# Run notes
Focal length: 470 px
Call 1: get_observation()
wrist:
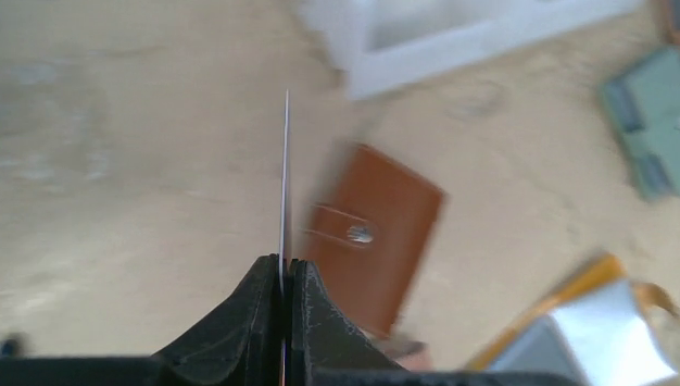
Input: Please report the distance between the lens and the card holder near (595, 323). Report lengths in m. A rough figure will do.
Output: 0.36 metres
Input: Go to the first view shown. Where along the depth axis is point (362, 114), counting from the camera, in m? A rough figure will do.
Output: 0.31 metres
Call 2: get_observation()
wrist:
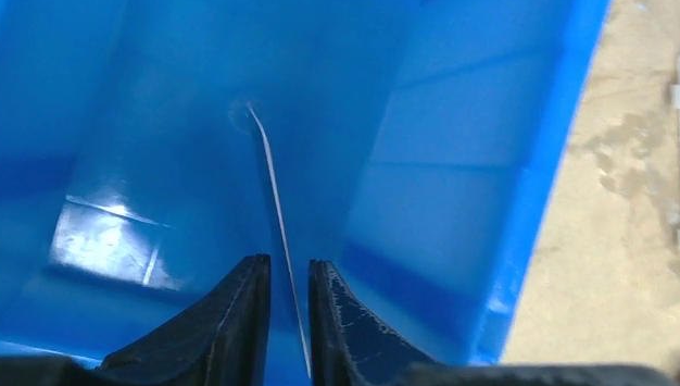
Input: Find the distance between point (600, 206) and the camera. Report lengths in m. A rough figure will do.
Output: 0.29 metres
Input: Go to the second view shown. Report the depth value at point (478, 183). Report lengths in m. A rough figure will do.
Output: 0.15 metres
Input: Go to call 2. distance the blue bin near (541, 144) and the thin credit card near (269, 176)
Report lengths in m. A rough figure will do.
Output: 0.12 metres
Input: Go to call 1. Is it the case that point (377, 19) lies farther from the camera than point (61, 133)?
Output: Yes
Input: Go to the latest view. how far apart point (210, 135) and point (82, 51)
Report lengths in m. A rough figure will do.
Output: 0.07 metres
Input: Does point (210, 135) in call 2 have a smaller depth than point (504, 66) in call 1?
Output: Yes
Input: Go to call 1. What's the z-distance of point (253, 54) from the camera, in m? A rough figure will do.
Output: 0.29 metres
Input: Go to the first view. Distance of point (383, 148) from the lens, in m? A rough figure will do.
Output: 0.32 metres
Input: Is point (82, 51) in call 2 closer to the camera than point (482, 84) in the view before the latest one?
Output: Yes
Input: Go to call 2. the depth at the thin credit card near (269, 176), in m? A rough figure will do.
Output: 0.22 metres
